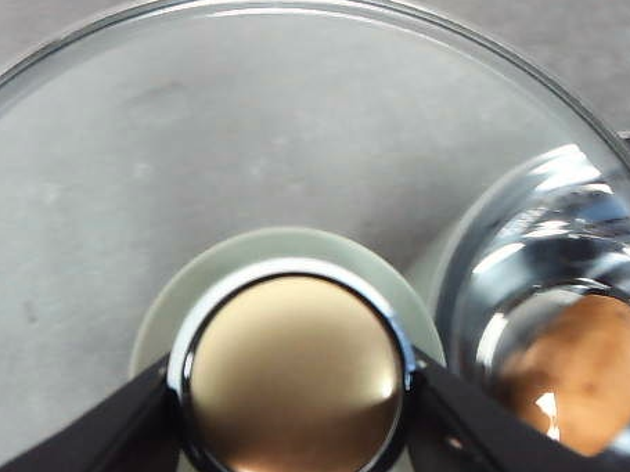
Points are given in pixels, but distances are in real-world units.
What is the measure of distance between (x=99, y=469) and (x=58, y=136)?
44.0 cm

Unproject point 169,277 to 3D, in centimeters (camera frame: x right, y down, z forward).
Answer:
(-10.3, 3.0, 44.3)

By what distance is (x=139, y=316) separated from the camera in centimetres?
43.1

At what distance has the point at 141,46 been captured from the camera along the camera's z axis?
0.505 metres

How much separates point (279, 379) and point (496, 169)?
1.339 ft

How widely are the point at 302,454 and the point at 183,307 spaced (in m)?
0.036

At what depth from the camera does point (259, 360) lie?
0.347ft

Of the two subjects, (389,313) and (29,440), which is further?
(29,440)

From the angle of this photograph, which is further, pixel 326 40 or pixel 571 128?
pixel 326 40

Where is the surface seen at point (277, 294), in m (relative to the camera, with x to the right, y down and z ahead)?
(-0.006, 0.010, 0.109)

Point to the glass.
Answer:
[580,371]

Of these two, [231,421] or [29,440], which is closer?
[231,421]

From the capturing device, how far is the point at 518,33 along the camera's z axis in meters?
0.524

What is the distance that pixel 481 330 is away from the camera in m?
0.345

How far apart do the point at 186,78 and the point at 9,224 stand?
174mm

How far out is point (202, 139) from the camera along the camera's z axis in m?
0.480

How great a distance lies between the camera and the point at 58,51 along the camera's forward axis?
0.155 metres

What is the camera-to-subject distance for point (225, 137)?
0.482 meters
